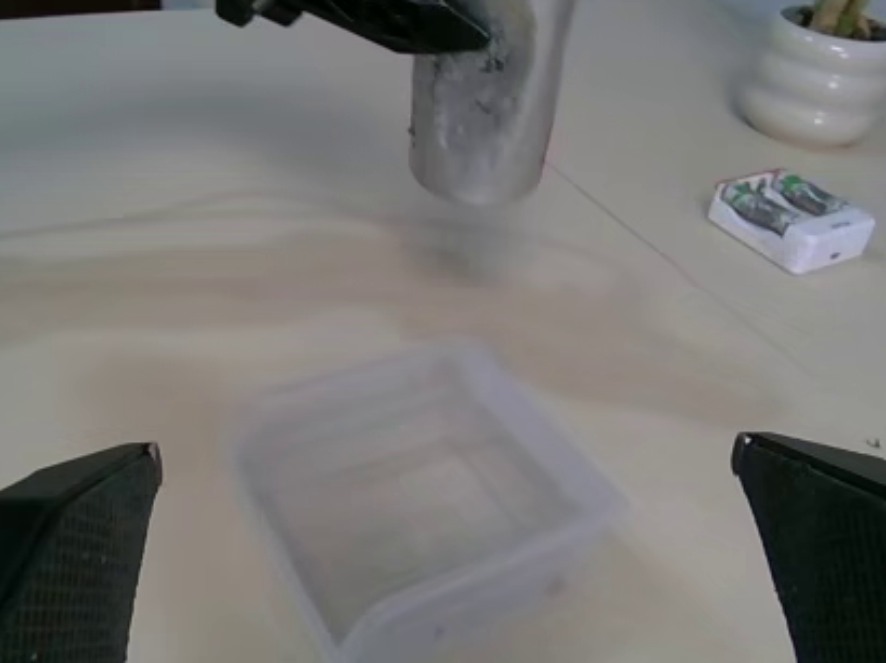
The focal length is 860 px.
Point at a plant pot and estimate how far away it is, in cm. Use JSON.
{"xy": [820, 87], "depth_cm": 61.9}
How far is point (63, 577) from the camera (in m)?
0.073
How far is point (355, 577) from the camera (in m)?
0.302
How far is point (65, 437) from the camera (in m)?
0.346
